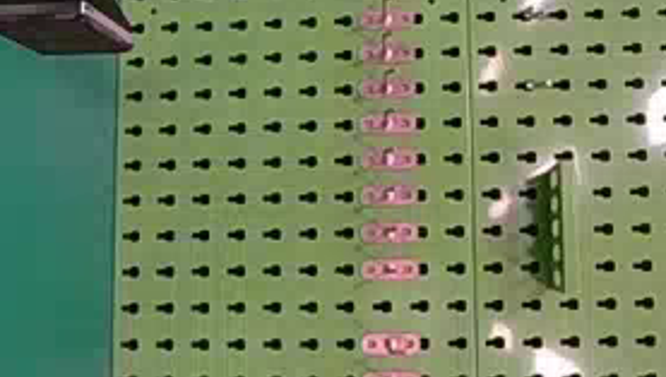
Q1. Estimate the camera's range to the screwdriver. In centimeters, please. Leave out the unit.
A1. Not in frame

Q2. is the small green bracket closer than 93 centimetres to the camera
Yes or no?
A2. Yes

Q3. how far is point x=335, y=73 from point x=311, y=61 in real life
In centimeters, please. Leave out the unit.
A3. 5.0

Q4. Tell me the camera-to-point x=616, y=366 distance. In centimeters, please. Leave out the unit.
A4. 64.1

